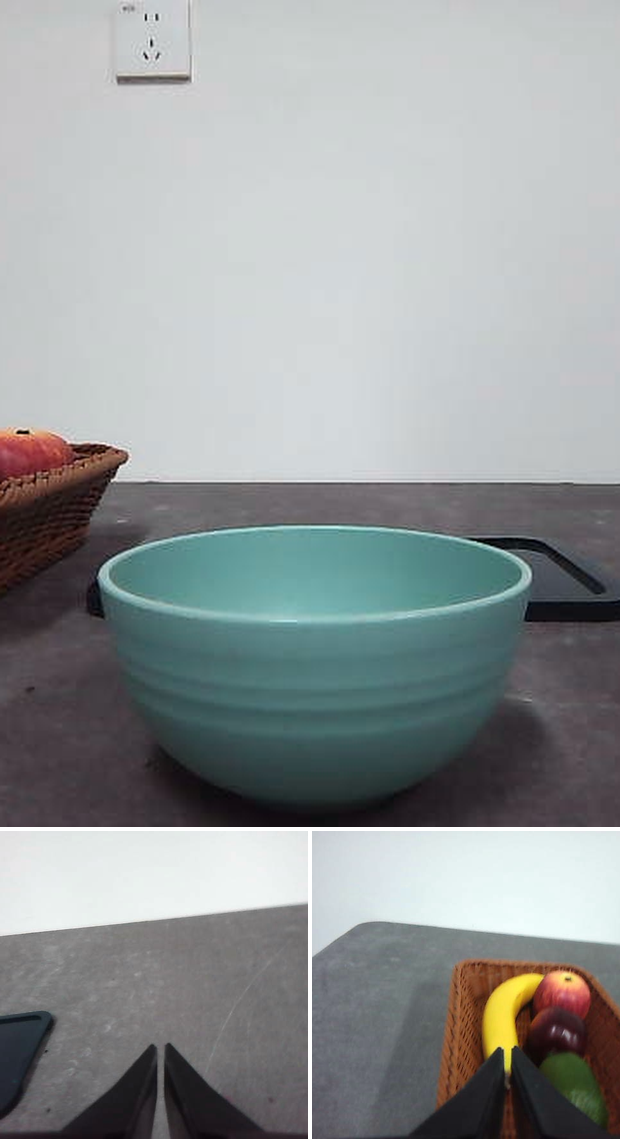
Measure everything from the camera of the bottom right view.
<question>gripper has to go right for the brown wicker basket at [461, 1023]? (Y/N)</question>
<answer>N</answer>
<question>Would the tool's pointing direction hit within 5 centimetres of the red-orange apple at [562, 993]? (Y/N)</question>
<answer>N</answer>
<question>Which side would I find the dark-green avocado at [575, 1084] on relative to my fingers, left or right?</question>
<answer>right</answer>
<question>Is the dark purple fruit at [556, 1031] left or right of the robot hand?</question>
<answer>right</answer>
